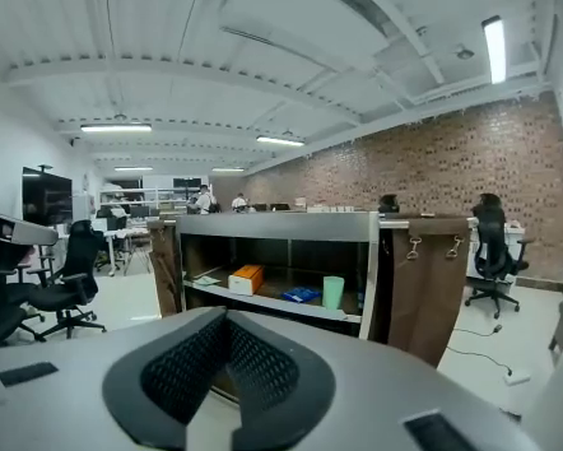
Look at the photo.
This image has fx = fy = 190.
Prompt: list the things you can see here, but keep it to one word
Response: chairs

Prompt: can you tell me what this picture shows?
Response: a gripper faces a shelf unit with a few small items on it, in a big workspace with office chairs, a brick wall and a couple of people in the back.

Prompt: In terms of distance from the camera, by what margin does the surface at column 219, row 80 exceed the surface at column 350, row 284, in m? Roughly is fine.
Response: 1.2 m

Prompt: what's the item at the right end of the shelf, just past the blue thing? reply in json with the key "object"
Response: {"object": "green cup"}

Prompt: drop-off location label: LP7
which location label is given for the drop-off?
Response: it's LP7

